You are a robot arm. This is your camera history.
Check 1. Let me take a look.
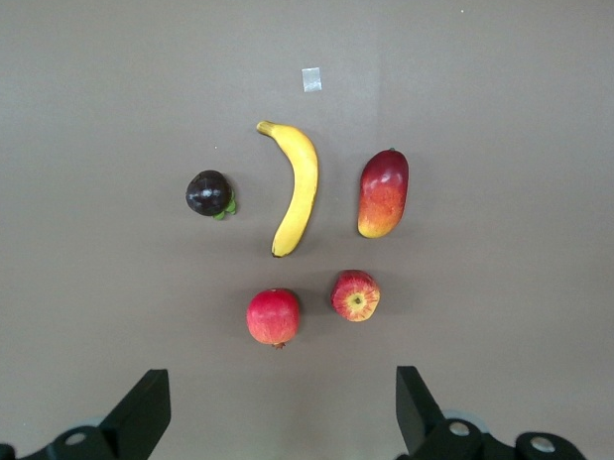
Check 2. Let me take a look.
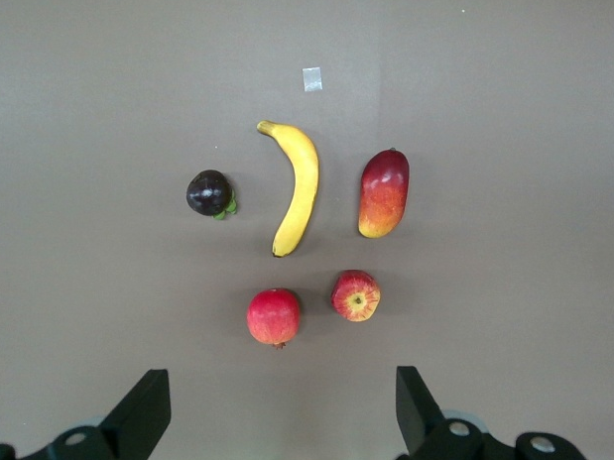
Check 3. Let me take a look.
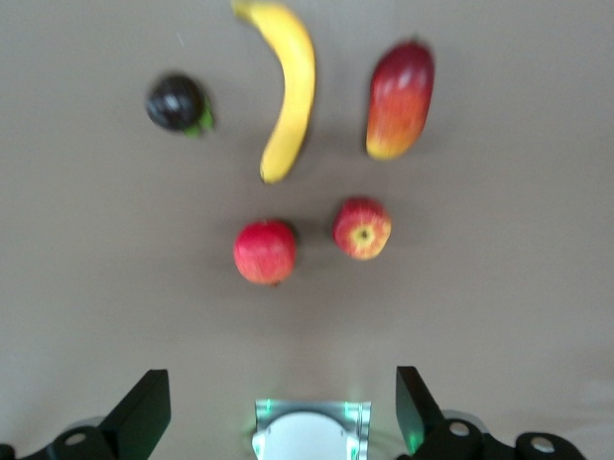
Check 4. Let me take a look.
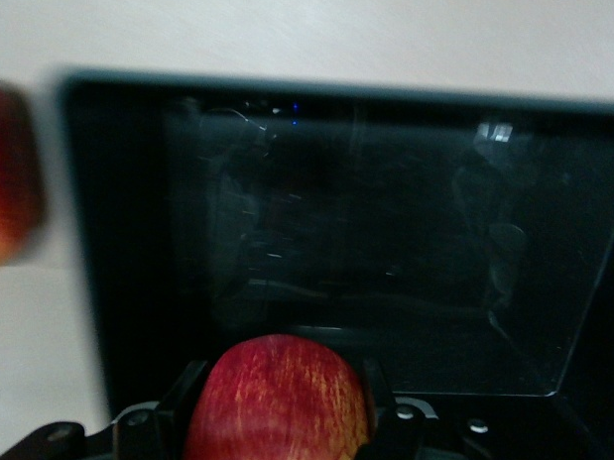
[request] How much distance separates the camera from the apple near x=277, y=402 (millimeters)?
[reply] 116 mm
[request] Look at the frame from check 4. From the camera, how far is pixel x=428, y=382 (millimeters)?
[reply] 309 mm
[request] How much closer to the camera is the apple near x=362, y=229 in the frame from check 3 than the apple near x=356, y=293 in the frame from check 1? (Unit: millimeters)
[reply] 88 mm
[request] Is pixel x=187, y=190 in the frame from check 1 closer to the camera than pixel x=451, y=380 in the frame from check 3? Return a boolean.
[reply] true
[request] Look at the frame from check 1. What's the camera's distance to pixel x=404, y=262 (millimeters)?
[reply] 573 mm
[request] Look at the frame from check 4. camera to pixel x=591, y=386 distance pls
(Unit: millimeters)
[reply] 290 mm
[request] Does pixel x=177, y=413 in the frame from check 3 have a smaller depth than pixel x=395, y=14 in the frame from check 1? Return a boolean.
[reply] false
